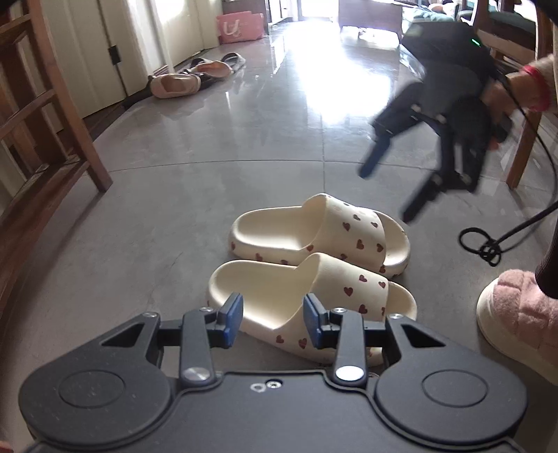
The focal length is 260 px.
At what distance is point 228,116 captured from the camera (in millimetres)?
672

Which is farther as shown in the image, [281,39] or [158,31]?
[281,39]

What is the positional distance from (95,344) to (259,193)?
40.0 cm

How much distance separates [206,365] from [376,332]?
6.0 centimetres

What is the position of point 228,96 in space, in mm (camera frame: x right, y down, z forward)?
(-169, -471, 783)

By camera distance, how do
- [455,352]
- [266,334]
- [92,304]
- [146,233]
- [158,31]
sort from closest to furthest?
[455,352] → [266,334] → [92,304] → [146,233] → [158,31]

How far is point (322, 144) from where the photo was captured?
1.761ft

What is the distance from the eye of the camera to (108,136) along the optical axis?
2.333ft

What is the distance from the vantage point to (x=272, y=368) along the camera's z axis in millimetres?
262

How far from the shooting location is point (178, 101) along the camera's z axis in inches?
32.09

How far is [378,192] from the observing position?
429mm

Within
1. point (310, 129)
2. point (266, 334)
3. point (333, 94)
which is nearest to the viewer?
point (266, 334)

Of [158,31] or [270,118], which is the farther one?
[158,31]

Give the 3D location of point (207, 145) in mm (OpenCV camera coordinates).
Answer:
(-169, -210, 573)

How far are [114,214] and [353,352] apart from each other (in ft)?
1.718

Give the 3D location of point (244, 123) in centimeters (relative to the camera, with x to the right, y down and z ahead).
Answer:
(-9.0, -29.0, 63.1)

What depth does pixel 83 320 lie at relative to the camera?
0.299 m

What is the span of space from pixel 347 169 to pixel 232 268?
0.314 metres

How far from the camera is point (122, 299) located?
0.325 meters

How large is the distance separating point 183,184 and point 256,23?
193.8cm

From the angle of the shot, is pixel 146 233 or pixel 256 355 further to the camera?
pixel 146 233

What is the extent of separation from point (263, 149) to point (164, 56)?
1.100m

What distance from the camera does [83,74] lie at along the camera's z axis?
2.561 ft
